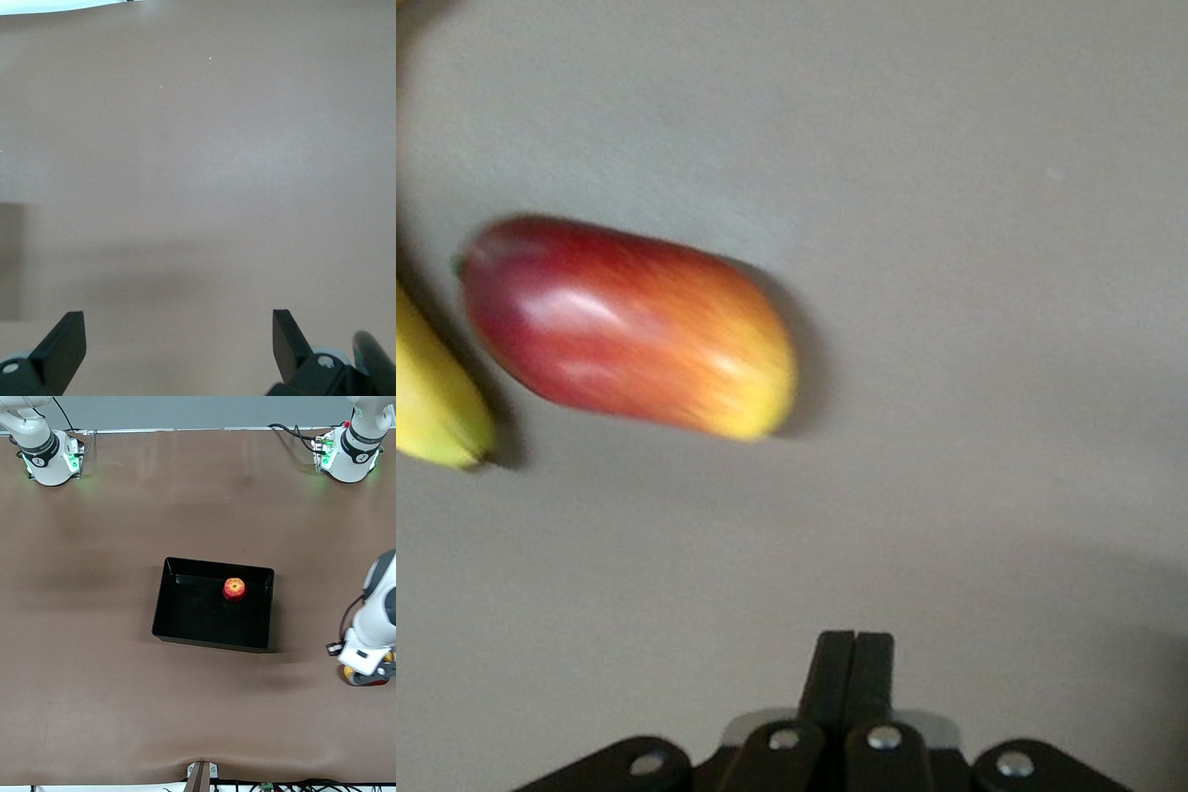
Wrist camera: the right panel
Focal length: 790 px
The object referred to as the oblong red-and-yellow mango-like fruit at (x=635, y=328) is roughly 11.5 centimeters long.
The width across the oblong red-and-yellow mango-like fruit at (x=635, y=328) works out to 6.0 centimeters.
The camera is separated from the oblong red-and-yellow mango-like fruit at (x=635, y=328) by 25.2 centimeters.
